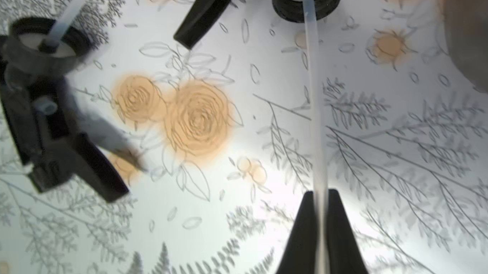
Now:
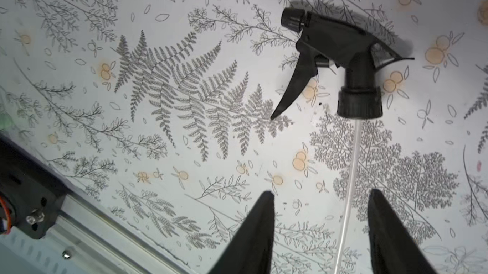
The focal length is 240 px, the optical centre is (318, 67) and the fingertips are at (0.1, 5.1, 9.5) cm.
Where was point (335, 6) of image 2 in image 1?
[429, 187]
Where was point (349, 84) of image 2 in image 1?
out of view
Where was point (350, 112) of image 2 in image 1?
out of view
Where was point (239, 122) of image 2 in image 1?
out of view
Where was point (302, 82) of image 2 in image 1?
out of view
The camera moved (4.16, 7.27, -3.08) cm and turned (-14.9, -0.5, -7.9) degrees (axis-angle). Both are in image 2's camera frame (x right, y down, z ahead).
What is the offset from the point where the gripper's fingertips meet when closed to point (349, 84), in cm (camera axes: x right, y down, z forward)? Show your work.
In image 1: out of view, so can't triangulate
Depth ≈ 16.3 cm
Right of the camera = (x − centre x) × depth ÷ focal length = (349 − 318) × 16.3 ÷ 240 = 2.1 cm
Down from the camera = (y − centre y) × depth ÷ focal length = (84 − 67) × 16.3 ÷ 240 = 1.2 cm
Offset = (right, down, depth) − fingertips = (2.1, 1.2, 16.3) − (0.1, 5.1, 9.5) = (2.0, -3.9, 6.8) cm
Would closing now pinch that exact spot? no
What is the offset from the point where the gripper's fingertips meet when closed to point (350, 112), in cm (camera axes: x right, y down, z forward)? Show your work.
In image 1: out of view, so can't triangulate
Depth ≈ 16.0 cm
Right of the camera ≈ 2.1 cm
Down from the camera ≈ 2.8 cm
Offset = (right, down, depth) − fingertips = (2.1, 2.8, 16.0) − (0.1, 5.1, 9.5) = (2.0, -2.3, 6.5) cm
Would closing now pinch that exact spot? no
